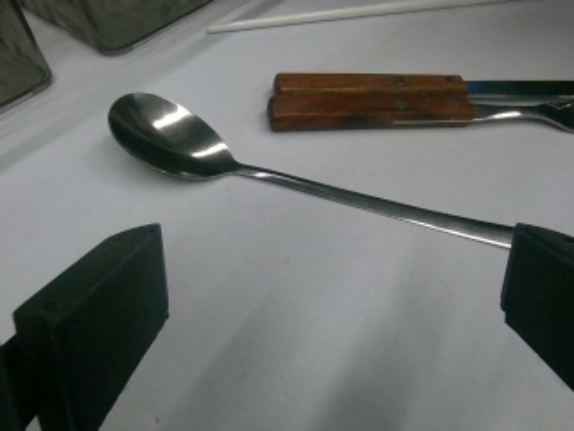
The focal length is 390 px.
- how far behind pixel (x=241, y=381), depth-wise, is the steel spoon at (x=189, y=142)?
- Approximately 0.041 metres
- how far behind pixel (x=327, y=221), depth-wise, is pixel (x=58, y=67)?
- Approximately 0.045 metres
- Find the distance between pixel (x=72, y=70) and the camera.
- Approximately 0.199 metres
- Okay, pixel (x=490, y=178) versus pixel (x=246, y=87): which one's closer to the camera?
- Pixel (x=490, y=178)
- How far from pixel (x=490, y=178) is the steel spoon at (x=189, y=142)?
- Approximately 0.134 metres
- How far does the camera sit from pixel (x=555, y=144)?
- Approximately 0.189 metres
